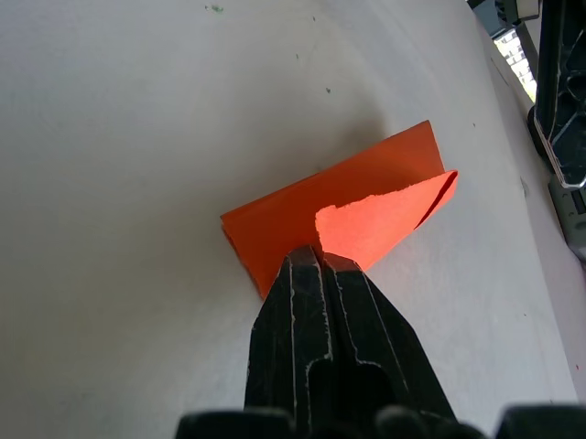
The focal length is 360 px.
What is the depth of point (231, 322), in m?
0.10
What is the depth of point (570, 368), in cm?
27.2
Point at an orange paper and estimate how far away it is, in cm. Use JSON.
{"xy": [352, 210], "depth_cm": 11.5}
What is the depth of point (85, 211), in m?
0.09
